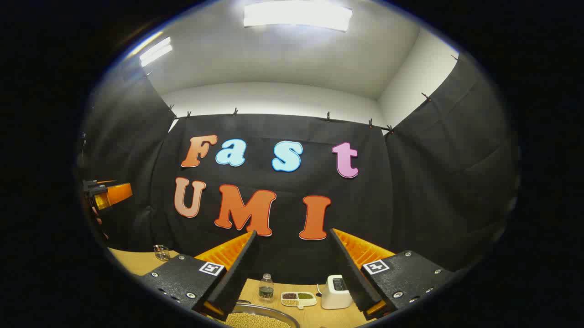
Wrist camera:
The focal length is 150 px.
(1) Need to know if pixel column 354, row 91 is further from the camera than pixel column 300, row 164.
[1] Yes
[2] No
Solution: [1]
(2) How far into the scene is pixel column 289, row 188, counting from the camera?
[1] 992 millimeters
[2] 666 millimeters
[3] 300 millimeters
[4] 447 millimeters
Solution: [2]
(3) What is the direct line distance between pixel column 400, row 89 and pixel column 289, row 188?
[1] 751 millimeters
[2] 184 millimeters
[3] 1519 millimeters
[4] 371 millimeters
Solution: [3]
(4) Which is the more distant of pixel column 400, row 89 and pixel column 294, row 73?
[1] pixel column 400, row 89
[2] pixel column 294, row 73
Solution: [2]
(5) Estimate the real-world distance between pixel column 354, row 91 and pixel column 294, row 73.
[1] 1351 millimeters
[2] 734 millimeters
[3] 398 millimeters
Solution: [2]
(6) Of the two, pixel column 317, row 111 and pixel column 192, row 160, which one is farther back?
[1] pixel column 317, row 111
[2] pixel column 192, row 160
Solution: [1]
